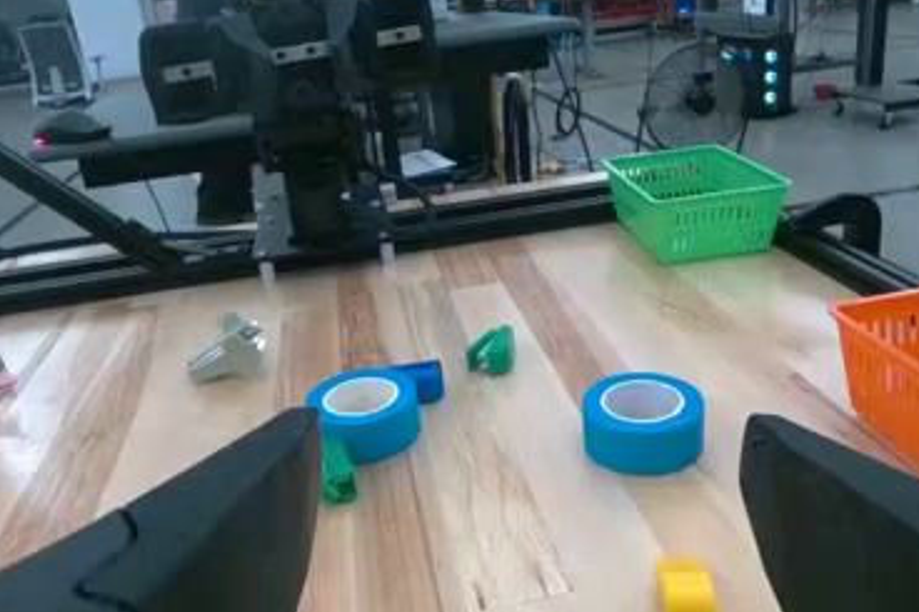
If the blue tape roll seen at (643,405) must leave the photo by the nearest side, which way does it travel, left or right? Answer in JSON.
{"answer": "right"}
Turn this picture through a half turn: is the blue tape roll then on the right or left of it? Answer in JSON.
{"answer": "left"}
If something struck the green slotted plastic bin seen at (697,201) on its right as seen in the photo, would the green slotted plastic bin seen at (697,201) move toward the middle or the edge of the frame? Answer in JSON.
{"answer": "the middle"}
